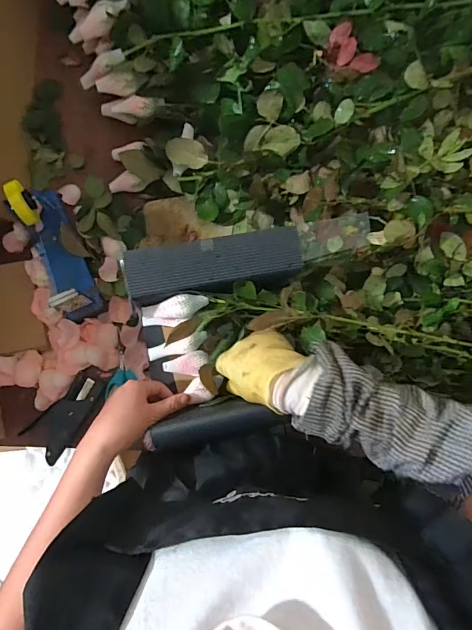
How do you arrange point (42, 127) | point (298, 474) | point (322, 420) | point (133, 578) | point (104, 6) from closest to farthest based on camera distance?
point (133, 578)
point (322, 420)
point (298, 474)
point (104, 6)
point (42, 127)

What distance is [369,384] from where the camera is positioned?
387 millimetres

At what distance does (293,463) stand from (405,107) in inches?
22.72

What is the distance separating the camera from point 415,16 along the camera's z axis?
0.695m

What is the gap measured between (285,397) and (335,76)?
518mm

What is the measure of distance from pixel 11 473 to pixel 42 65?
3.303 feet

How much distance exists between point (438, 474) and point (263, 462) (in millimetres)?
186

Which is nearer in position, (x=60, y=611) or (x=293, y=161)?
(x=60, y=611)

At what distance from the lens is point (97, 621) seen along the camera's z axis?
0.215 meters

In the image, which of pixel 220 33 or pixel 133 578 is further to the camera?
pixel 220 33

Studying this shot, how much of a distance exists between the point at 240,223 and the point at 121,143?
0.777 feet

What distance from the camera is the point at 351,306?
1.934 feet

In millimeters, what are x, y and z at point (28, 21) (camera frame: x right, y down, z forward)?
(-336, -463, 682)

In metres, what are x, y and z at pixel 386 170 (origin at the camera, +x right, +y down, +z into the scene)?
(0.236, -0.221, 0.682)

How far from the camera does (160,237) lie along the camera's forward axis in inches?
26.27

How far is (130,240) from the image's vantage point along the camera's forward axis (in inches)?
25.83

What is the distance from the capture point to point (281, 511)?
0.907 feet

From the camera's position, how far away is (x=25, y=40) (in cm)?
67.8

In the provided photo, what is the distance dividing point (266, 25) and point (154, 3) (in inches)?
6.45

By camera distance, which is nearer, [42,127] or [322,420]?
[322,420]

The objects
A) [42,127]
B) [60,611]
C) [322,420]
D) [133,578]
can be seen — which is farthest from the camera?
[42,127]

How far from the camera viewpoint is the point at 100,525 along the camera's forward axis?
0.265 meters

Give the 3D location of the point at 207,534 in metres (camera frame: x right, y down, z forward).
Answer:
(-0.020, 0.153, 0.258)
